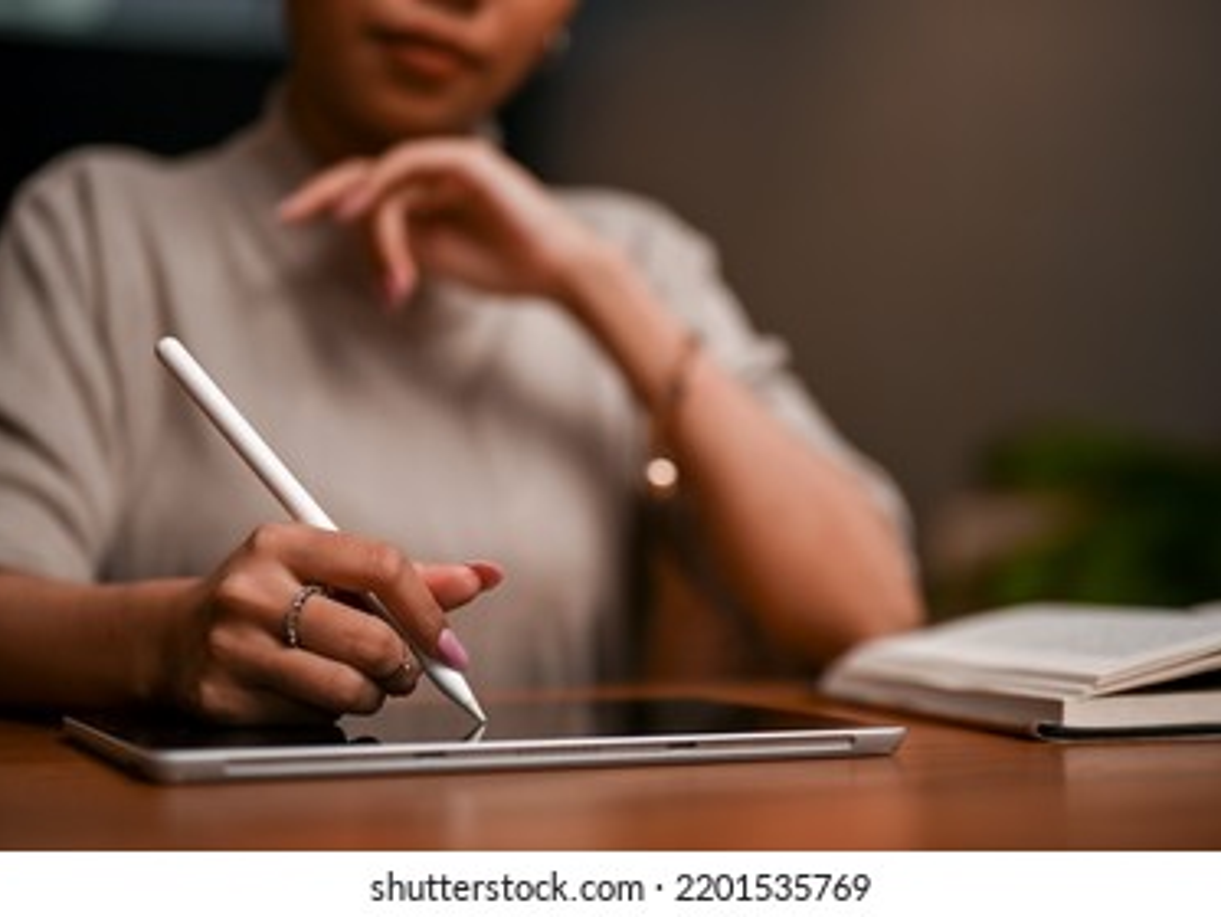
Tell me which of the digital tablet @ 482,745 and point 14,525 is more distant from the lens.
I think point 14,525.
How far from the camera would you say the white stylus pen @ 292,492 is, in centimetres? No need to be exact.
Roughly 92 cm.
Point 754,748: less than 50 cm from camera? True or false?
false
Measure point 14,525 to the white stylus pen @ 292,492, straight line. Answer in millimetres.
My estimate is 247 mm.
